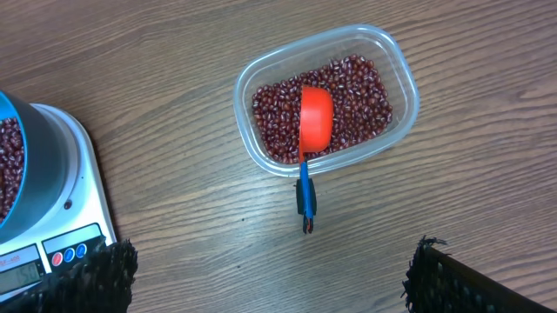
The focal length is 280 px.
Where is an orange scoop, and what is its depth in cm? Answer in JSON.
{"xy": [316, 111], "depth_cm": 25.0}
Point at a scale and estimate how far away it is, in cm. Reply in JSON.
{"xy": [72, 229], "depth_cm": 30.6}
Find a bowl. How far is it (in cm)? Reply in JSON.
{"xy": [300, 56], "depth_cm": 27.1}
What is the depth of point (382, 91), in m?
0.285
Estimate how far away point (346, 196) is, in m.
0.311
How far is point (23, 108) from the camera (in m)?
0.251
